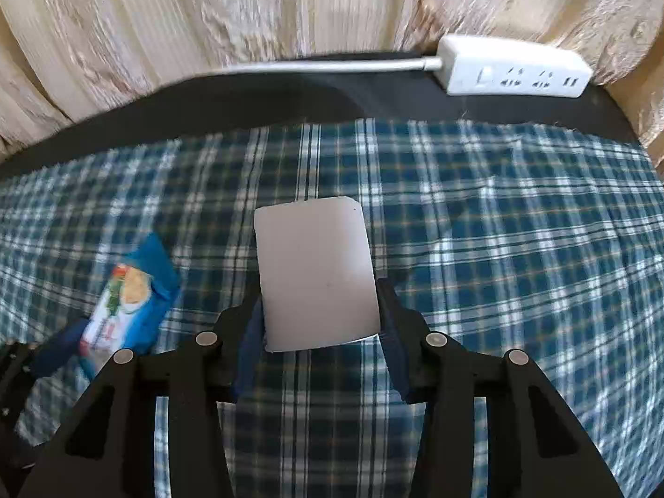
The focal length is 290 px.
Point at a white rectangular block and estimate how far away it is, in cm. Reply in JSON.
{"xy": [315, 266], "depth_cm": 10.5}
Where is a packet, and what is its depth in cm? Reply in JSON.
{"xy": [132, 299], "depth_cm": 13.0}
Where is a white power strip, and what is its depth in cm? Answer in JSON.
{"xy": [513, 73], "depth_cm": 18.6}
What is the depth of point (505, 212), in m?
0.15
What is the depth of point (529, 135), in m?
0.18
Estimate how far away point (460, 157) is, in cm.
17.8
